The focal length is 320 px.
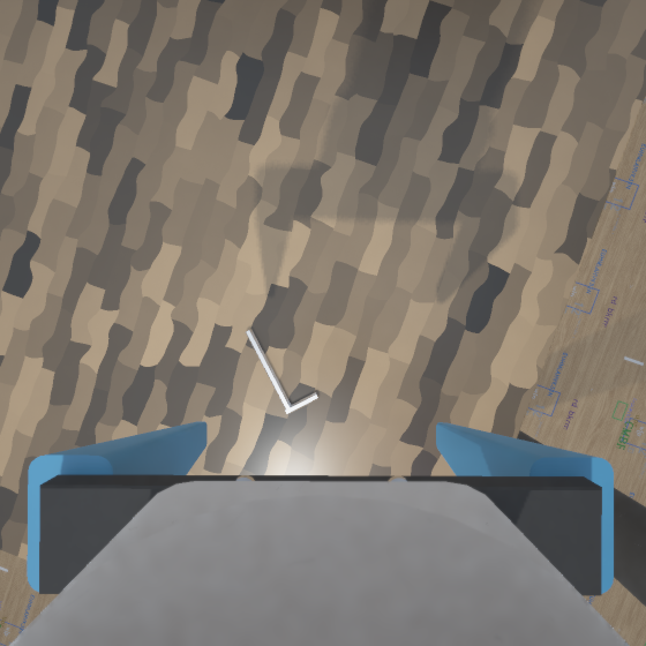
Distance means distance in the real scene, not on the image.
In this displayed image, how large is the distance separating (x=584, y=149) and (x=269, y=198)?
0.718ft

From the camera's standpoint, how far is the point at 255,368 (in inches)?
9.19

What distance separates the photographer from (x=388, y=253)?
0.749ft

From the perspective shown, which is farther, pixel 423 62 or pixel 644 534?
pixel 644 534

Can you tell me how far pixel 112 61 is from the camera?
235 mm

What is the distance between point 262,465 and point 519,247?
237mm

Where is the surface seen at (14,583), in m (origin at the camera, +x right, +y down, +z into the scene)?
(-0.931, 0.785, 0.980)

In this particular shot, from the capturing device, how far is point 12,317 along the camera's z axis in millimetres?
241

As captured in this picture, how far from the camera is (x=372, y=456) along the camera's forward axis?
231 mm

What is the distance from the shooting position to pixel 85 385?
9.40 inches

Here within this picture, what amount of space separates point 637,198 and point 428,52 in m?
1.041

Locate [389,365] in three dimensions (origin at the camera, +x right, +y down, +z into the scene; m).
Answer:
(0.047, 0.030, 0.229)

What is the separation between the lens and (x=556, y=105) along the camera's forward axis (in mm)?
222

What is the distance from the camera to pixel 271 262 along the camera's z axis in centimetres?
23.2

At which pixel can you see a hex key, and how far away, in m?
(275, 380), 0.228 m

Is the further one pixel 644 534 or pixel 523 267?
pixel 644 534

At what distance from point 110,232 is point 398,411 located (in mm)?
245
